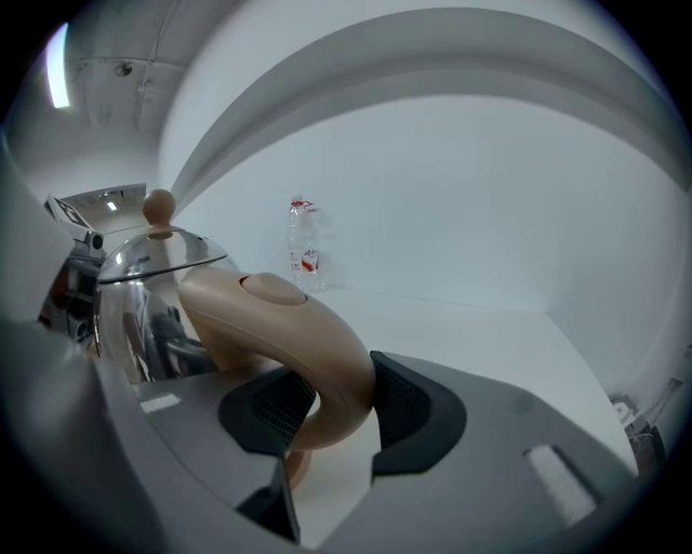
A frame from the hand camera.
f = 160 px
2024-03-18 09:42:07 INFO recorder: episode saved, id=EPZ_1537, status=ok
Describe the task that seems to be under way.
A gripper seems to be grasping a shiny metal kettle by its handle, perhaps to lift or move it.
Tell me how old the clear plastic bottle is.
The photo can't show how old the bottle is.
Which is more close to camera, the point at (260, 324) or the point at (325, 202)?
point at (260, 324)
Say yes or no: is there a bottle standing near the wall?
Yes, there is.
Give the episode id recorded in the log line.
EPZ_1537
